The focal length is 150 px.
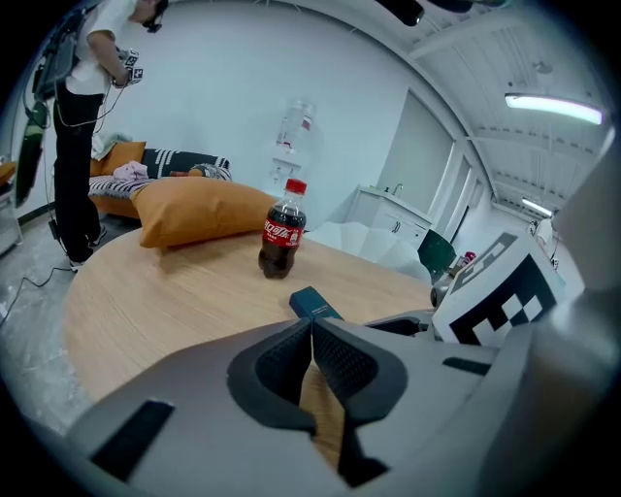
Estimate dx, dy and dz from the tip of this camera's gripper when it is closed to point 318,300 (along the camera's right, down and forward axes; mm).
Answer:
(4, 19, 88)

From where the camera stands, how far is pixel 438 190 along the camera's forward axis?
2.072 meters

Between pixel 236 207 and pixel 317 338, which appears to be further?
pixel 236 207

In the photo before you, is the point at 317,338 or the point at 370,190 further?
the point at 370,190

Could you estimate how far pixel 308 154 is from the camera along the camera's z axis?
4.331 ft

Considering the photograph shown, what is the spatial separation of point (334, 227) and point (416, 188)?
6.117 feet

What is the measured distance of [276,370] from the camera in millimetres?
64

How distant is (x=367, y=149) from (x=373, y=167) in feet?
0.704

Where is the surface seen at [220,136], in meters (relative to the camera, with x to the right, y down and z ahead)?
(-0.830, -1.040, 1.040)

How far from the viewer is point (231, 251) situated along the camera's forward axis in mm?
264

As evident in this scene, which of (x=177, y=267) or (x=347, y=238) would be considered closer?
(x=177, y=267)

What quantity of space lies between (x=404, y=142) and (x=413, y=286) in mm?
2143

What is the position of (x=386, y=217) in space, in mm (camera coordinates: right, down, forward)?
(745, -299, 1329)

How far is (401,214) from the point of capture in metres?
1.347

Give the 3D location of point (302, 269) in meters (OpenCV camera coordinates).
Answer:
(-0.017, 0.043, 0.295)

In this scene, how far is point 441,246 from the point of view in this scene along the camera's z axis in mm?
1629

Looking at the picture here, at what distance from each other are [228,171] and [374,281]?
144.3cm

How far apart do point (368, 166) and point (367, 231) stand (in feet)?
2.963

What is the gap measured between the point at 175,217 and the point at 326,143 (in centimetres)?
157.4

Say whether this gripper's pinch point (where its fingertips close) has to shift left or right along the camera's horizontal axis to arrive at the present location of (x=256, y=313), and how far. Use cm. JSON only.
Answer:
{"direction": "left", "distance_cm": 7.6}

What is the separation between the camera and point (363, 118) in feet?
4.051

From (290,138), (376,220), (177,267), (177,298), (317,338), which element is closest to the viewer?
(317,338)

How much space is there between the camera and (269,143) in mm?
1188

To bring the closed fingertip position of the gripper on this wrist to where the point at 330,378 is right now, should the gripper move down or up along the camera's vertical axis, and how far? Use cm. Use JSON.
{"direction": "down", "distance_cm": 3.1}

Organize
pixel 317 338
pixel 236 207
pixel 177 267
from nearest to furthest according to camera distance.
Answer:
pixel 317 338 < pixel 177 267 < pixel 236 207

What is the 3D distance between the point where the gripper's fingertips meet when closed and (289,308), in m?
0.098

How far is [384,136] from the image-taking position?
136.7 cm
